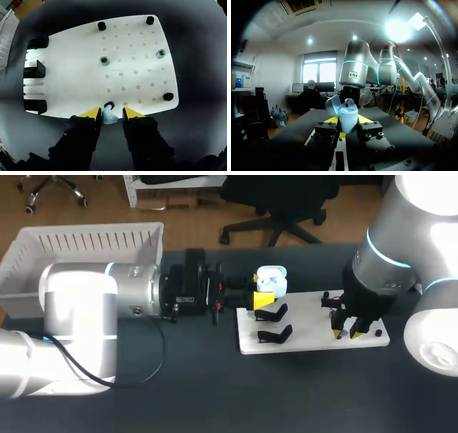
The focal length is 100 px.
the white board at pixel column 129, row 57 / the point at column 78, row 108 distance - 106 mm.
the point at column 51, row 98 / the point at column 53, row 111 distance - 22 mm.
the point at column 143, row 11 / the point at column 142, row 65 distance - 110 mm.
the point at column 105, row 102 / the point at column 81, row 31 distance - 123 mm.
